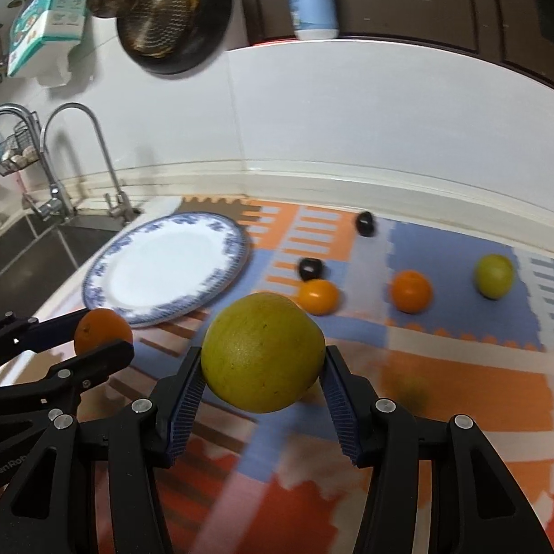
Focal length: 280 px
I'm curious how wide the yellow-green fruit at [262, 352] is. It measures about 4.6 centimeters.
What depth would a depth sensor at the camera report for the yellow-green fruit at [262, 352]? Roughly 9.5 centimeters.
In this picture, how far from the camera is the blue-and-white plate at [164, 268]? Looks like 32.6 centimeters.
